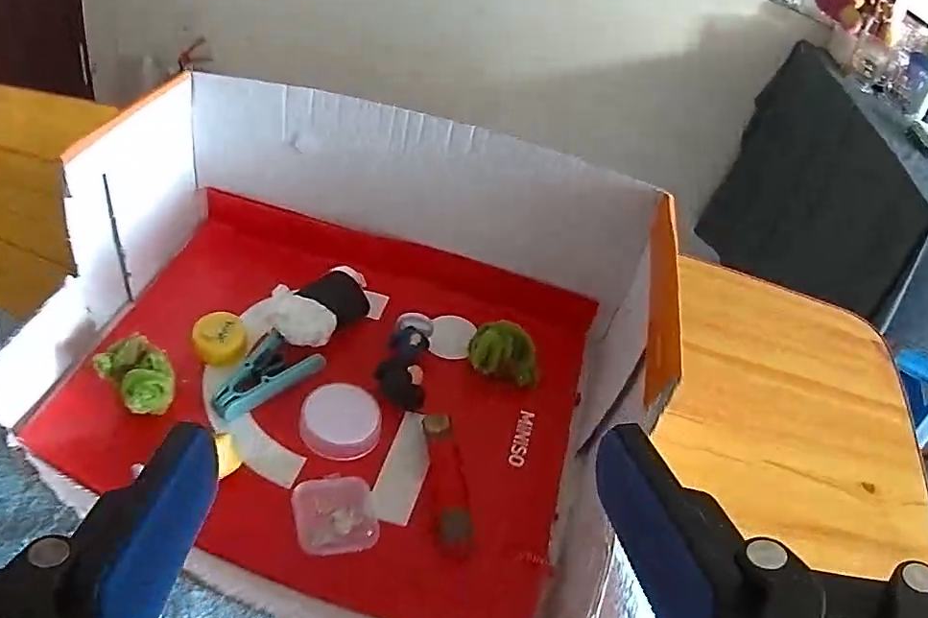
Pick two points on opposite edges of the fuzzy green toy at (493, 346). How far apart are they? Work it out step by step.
Real span ~ 3.6 cm
Endpoints: (470, 339), (536, 361)
Span in the image = sqrt((536 - 470)**2 + (361 - 339)**2) = 70 px
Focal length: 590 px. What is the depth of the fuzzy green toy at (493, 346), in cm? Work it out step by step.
Depth = focal length * real span / span in the image = 590 * 3.6 / 70 = 30.3 cm
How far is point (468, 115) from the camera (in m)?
1.35
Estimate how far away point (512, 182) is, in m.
0.30
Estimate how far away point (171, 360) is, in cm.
29.8
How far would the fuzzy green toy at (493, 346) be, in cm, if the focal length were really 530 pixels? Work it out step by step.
Depth = focal length * real span / span in the image = 530 * 3.6 / 70 = 27.3 cm
